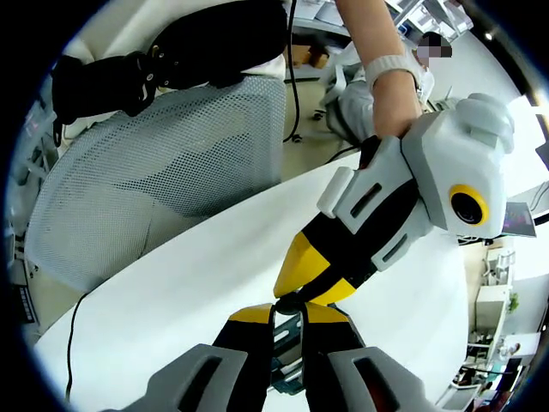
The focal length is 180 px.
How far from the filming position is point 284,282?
114 mm

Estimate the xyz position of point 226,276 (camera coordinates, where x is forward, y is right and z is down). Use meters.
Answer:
(0.230, -0.078, 0.080)

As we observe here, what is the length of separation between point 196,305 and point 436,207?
28.2cm

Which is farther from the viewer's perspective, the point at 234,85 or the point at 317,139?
the point at 317,139

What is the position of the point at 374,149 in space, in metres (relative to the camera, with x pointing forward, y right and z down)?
(0.100, 0.058, -0.043)

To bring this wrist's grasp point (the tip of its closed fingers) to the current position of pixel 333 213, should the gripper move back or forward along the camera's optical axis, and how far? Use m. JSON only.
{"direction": "back", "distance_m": 0.025}

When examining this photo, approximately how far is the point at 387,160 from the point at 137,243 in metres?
0.35

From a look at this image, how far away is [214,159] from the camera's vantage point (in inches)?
8.50

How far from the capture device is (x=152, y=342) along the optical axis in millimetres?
172

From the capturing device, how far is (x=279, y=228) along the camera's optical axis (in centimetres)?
26.4

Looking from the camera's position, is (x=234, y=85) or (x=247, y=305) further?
(x=247, y=305)

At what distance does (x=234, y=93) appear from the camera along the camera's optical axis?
0.15 metres

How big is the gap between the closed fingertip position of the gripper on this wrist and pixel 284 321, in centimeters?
14.1

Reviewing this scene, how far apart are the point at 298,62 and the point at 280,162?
1.60 metres

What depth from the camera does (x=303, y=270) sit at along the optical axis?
10.7 cm

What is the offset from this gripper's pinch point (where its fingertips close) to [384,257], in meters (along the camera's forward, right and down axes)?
(-0.006, 0.072, -0.032)

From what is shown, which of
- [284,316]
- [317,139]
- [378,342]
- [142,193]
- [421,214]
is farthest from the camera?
[317,139]

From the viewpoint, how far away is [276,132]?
0.22 m

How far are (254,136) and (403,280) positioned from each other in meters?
0.39

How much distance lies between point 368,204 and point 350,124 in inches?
33.68

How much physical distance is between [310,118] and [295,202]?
1.30 metres

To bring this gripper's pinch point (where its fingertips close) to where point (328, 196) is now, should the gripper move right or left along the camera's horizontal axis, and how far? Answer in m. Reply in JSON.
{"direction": "right", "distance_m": 0.022}

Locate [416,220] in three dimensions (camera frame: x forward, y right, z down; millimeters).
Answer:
(109, 99, 2)

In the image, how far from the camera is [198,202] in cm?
26.2

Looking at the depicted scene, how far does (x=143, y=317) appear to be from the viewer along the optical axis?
180 mm

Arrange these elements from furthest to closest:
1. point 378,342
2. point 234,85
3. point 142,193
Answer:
1. point 378,342
2. point 142,193
3. point 234,85
